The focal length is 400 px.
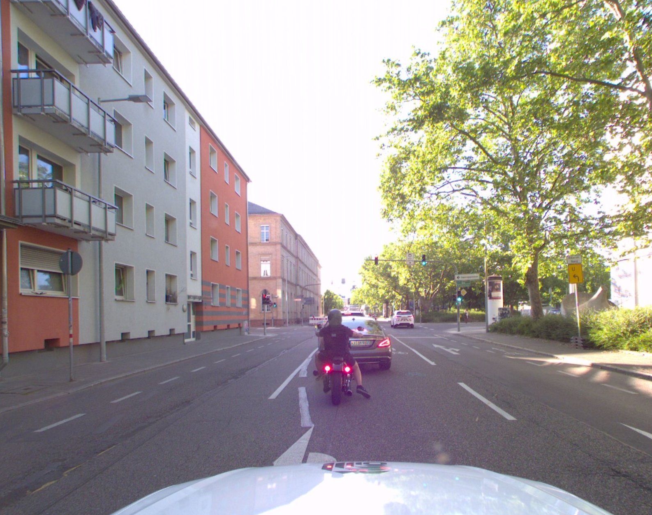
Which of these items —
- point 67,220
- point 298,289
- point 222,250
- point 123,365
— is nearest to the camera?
point 67,220

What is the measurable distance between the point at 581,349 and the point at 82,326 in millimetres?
16842

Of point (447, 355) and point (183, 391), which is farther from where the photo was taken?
point (447, 355)

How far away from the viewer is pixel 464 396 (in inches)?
263

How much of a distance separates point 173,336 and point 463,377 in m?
14.7

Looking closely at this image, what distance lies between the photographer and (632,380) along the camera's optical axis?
8237 millimetres

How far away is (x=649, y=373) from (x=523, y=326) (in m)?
12.0

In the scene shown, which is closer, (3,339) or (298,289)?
(3,339)

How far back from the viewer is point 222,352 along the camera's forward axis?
17.3 metres

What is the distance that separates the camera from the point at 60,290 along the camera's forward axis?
12734 millimetres

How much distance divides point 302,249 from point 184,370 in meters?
56.6

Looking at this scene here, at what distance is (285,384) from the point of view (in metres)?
8.60

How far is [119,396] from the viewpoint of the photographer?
8.00m

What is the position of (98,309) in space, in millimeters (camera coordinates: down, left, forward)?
(1766, 7490, 13598)

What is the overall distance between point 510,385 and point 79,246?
12922 millimetres

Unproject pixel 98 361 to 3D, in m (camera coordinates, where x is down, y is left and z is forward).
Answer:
(3.48, 7.60, 13.55)

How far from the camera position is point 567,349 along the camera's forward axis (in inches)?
549

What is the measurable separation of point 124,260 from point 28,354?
5.15 meters

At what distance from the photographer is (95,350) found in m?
13.4

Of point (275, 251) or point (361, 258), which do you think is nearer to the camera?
point (275, 251)

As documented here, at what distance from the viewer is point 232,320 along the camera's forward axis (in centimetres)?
2755

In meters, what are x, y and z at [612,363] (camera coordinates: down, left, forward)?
(2.85, -7.90, 10.21)

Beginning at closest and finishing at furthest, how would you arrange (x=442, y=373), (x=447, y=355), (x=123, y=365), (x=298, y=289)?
(x=442, y=373) → (x=123, y=365) → (x=447, y=355) → (x=298, y=289)
